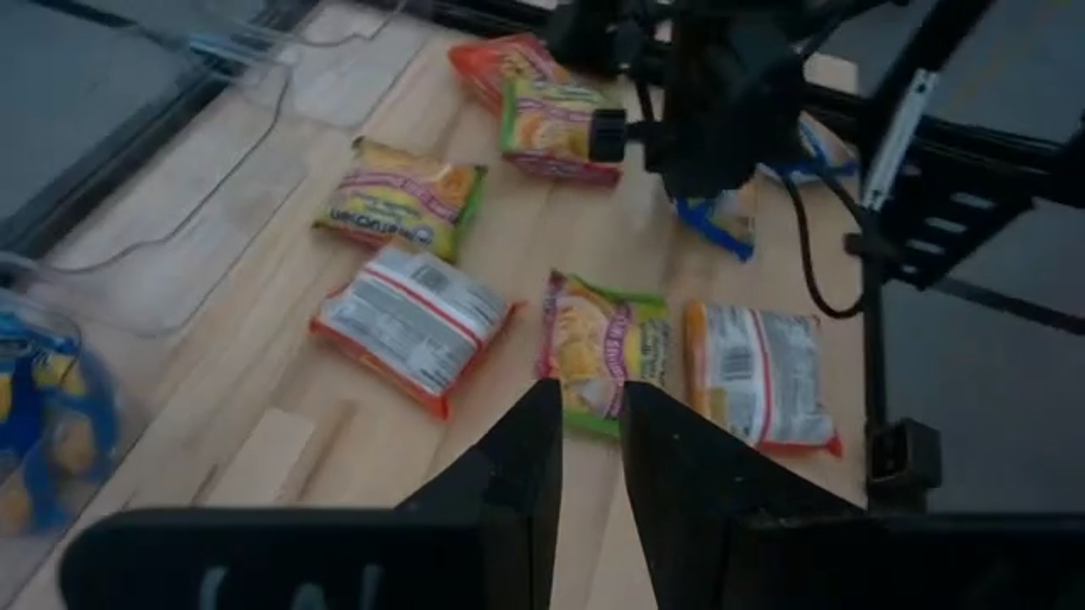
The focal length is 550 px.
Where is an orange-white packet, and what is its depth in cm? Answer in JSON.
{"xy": [412, 319], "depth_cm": 43.1}
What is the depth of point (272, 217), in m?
0.52
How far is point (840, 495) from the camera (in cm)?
43.7
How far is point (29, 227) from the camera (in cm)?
46.8
